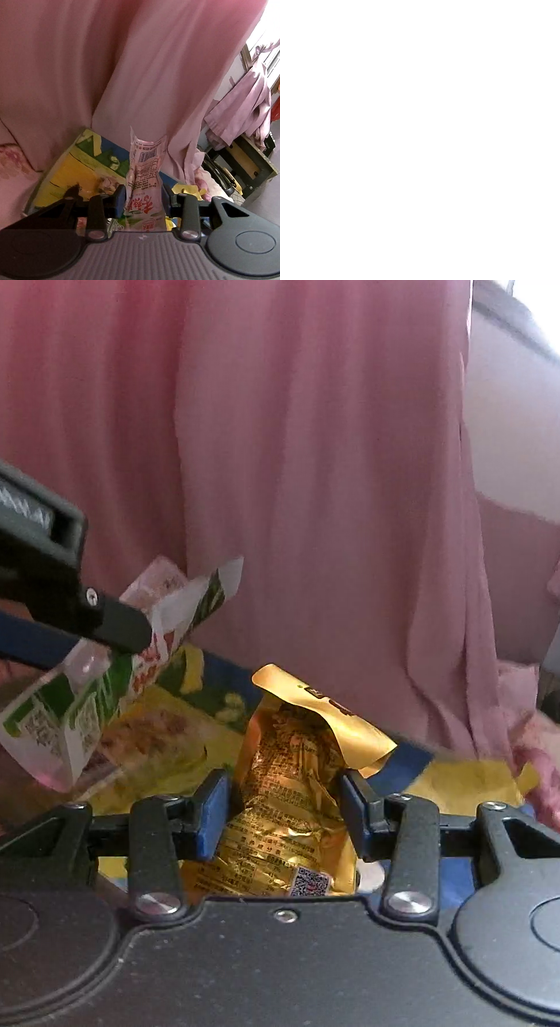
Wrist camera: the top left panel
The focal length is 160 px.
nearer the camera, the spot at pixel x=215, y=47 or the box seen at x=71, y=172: box seen at x=71, y=172
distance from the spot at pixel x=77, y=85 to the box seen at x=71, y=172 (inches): 6.4
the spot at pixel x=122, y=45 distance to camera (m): 0.243
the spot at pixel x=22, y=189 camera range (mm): 159
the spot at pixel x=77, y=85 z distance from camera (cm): 27.8
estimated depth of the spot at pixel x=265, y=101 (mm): 628
